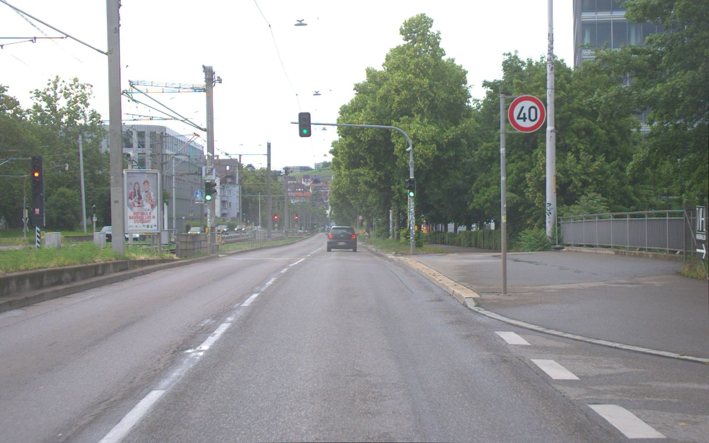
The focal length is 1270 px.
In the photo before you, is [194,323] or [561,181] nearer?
[194,323]

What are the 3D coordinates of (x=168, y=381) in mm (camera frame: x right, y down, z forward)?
(-1592, 1411, 10949)

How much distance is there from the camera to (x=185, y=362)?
1223 centimetres

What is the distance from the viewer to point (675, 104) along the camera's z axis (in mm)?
25147

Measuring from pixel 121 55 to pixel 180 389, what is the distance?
23251mm

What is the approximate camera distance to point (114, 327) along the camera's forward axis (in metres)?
15.9

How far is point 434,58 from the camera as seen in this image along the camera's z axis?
60.4 meters

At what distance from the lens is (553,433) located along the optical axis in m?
8.71

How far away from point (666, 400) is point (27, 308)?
36.3 feet

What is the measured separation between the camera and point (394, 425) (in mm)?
8826

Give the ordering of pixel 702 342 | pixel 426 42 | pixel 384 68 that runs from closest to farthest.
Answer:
1. pixel 702 342
2. pixel 426 42
3. pixel 384 68

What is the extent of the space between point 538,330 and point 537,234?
122 feet

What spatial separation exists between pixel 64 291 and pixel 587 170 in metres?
34.8

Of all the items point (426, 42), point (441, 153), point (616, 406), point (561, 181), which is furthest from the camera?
point (426, 42)

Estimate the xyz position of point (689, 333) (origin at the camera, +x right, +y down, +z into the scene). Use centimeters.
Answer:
(409, 140, 1533)

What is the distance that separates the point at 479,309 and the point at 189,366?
803 cm

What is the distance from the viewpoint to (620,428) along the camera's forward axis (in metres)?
8.97

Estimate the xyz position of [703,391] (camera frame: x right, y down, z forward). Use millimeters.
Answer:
(3058, 1505, 11015)

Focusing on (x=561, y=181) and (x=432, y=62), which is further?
(x=432, y=62)

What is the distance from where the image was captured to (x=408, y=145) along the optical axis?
58030 millimetres

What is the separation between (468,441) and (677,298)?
40.9ft

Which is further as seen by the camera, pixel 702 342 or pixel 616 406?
pixel 702 342

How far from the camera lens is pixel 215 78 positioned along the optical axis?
54540 millimetres
